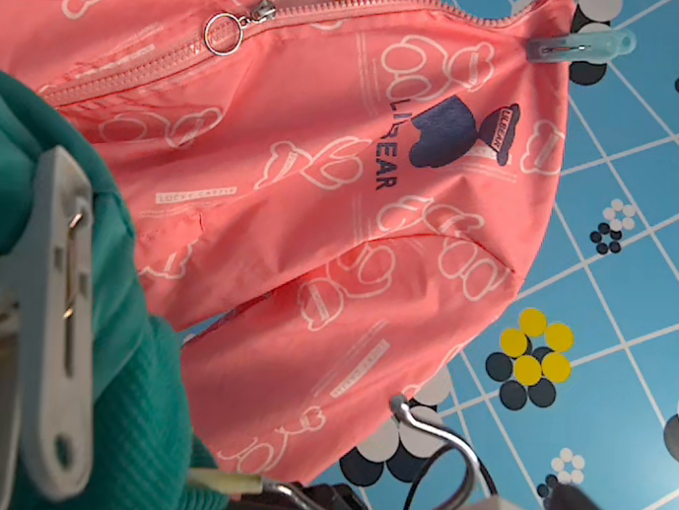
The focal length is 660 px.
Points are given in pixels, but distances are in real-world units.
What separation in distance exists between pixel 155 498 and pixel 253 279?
251mm

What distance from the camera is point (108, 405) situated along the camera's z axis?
0.121 m

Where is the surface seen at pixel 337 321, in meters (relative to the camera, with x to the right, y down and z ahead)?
(-0.003, 0.032, 0.385)

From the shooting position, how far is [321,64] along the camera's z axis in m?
0.355

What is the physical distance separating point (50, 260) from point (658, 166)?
2.503ft

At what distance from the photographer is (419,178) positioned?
372 millimetres

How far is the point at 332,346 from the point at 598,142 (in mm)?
497

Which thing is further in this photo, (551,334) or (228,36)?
(551,334)

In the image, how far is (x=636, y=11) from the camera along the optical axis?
774 mm

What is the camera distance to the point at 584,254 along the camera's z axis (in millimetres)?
752

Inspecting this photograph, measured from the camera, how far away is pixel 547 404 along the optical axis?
742 millimetres

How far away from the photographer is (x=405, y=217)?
0.369 meters

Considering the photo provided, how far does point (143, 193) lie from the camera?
12.73 inches

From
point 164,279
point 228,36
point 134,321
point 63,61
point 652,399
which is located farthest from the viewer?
point 652,399

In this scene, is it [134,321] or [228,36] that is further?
[228,36]

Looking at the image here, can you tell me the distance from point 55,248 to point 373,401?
325 mm

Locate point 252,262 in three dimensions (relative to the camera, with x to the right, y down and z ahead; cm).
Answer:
(-5.0, 0.2, 37.1)
